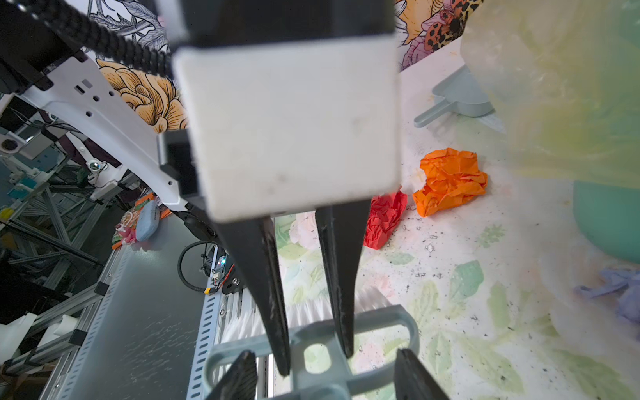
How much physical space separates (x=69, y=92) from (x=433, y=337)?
1.498 feet

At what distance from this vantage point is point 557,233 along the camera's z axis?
274 mm

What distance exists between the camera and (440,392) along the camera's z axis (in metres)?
0.067

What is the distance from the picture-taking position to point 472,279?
0.286m

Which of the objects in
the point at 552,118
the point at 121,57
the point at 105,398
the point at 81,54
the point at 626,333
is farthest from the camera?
the point at 105,398

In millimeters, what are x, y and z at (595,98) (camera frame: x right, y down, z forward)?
(135, -46, 128)

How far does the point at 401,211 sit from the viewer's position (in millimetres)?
375

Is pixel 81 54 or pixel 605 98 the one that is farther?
pixel 81 54

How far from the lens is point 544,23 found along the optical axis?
5.67 inches

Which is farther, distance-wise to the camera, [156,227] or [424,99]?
[156,227]

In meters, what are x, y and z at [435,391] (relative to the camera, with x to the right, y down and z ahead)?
(0.031, 0.048, 0.067)

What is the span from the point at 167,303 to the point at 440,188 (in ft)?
1.789

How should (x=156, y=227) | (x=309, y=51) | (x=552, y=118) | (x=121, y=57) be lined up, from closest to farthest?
(x=309, y=51) → (x=121, y=57) → (x=552, y=118) → (x=156, y=227)

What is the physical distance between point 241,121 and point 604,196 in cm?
29.2

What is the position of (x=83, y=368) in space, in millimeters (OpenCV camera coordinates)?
(-496, 330, 540)

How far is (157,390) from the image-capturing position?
0.407 metres

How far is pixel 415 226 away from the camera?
362mm

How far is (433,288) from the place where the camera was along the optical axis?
300 millimetres

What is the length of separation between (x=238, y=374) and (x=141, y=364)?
0.536 m

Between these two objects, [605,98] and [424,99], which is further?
[424,99]

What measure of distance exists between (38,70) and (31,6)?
270 millimetres

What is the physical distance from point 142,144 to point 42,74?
0.100 m

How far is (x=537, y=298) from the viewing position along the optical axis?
0.815 feet
